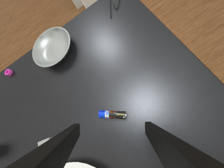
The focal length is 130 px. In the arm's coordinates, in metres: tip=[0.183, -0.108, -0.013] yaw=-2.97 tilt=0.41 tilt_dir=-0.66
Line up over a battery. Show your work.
Battery: pixel (112, 114)
Going straight down, the gripper lands at: (124, 125)
Gap right in the image: about -0.018 m
Gap up in the image: about 0.019 m
Image right, in the arm's axes = (cos(yaw), sin(yaw)) = (cos(-2.97), sin(-2.97)) = (-0.985, -0.171)
Image up, in the arm's axes = (-sin(yaw), cos(yaw)) = (0.171, -0.985)
Move = gap right * image right + gap up * image up = -0.018 * (-0.985, -0.171) + 0.019 * (0.171, -0.985) = (0.021, -0.016) m
Goal = tip + move = (0.183, -0.108) + (0.021, -0.016) = (0.204, -0.124) m
Length of the move = sqrt(0.021^2 + (-0.016)^2) = 0.026 m
Already lined up (within 0.02 m)? 0.026 >= 0.02, so no
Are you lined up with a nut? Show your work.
Nut: pixel (8, 72)
Going straight down, the gripper lands at: (124, 125)
Gap right in the image: about -0.311 m
Gap up in the image: about 0.141 m
Image right, in the arm's axes = (cos(yaw), sin(yaw)) = (cos(-2.97), sin(-2.97)) = (-0.985, -0.171)
Image up, in the arm's axes = (-sin(yaw), cos(yaw)) = (0.171, -0.985)
Move = gap right * image right + gap up * image up = -0.311 * (-0.985, -0.171) + 0.141 * (0.171, -0.985) = (0.330, -0.086) m
Goal = tip + move = (0.183, -0.108) + (0.330, -0.086) = (0.513, -0.194) m
Length of the move = sqrt(0.330^2 + (-0.086)^2) = 0.341 m
Lined up (within 0.02 m)? 0.341 >= 0.02, so no
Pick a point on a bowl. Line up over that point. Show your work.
Bowl: pixel (51, 46)
Going straight down, the gripper lands at: (124, 125)
Gap right in the image: about -0.183 m
Gap up in the image: about 0.196 m
Image right, in the arm's axes = (cos(yaw), sin(yaw)) = (cos(-2.97), sin(-2.97)) = (-0.985, -0.171)
Image up, in the arm's axes = (-sin(yaw), cos(yaw)) = (0.171, -0.985)
Move = gap right * image right + gap up * image up = -0.183 * (-0.985, -0.171) + 0.196 * (0.171, -0.985) = (0.214, -0.162) m
Goal = tip + move = (0.183, -0.108) + (0.214, -0.162) = (0.397, -0.270) m
Length of the move = sqrt(0.214^2 + (-0.162)^2) = 0.268 m
Already lined up (within 0.02 m)? 0.268 >= 0.02, so no
